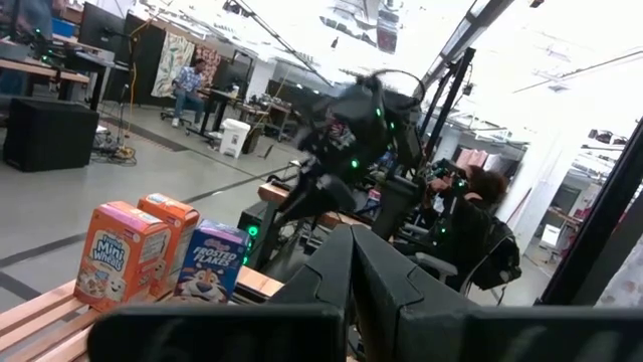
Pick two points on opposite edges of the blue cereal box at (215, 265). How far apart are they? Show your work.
Actual size ≈ 7.1 cm
Edges: (186, 256), (237, 273)
Apparent size = √((237 - 186)² + (273 - 256)²) = 54 px
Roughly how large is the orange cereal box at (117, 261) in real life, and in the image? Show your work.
Actual size ≈ 13.0 cm
Edges: (98, 310), (138, 209)
Apparent size = √((138 - 98)² + (310 - 209)²) = 109 px
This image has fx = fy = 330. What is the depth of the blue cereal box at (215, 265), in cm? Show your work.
Distance = focal length · actual size / apparent size = 330 · 7.1 / 54 = 43.4 cm
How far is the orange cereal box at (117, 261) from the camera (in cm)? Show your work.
Distance = focal length · actual size / apparent size = 330 · 13.0 / 109 = 39.4 cm
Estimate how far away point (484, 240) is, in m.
2.045
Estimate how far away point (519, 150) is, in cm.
466.1
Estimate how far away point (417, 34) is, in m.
4.673
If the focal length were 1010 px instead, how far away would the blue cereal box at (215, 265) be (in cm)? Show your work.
Distance = focal length · actual size / apparent size = 1010 · 7.1 / 54 = 132.8 cm
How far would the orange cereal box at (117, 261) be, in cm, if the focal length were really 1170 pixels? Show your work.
Distance = focal length · actual size / apparent size = 1170 · 13.0 / 109 = 139.5 cm
